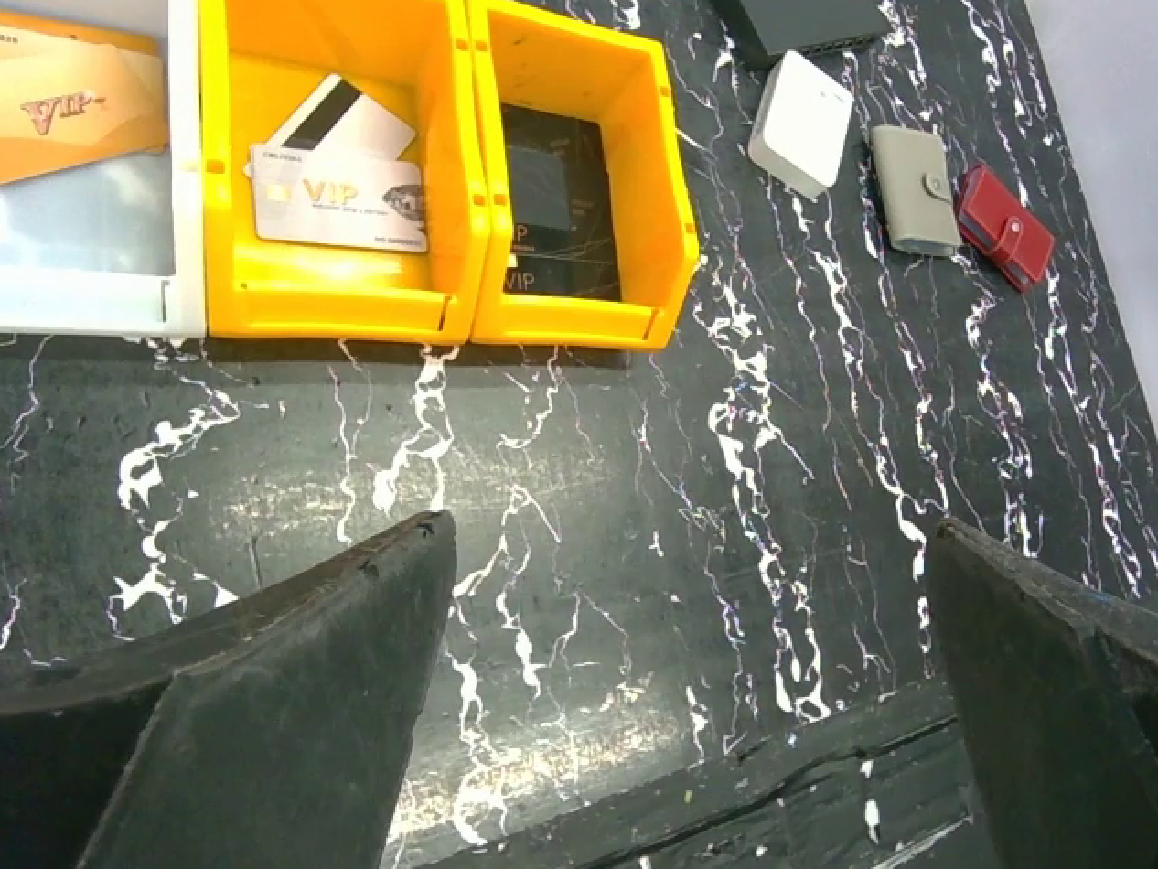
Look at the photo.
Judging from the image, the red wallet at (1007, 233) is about 11.4 cm long.
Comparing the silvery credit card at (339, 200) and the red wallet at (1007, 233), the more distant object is the red wallet.
